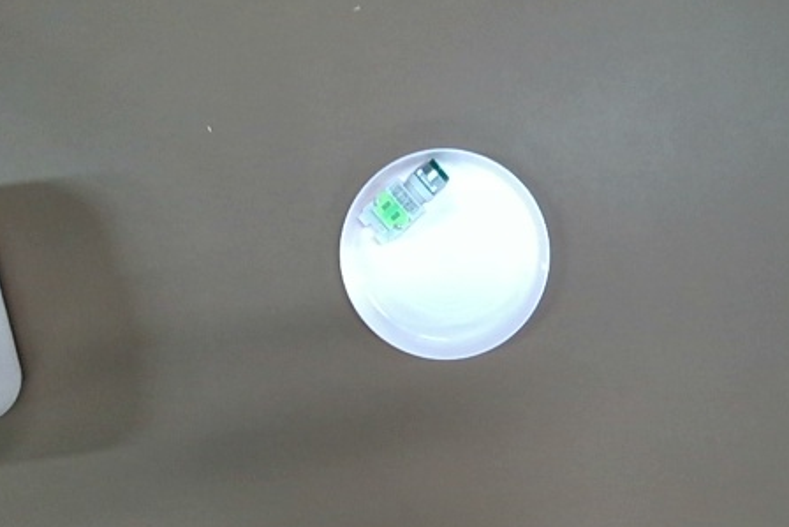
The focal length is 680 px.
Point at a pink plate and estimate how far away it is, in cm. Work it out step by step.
Pixel: (494, 291)
Edges: (444, 148), (444, 360)
Size in the image = 360 - 148 = 212 px
Real size ≈ 18.6 cm
Depth = focal length · real size / size in the image = 680 · 18.6 / 212 = 59.7 cm
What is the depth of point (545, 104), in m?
0.595
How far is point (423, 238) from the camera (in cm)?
61.2
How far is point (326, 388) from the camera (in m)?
0.640
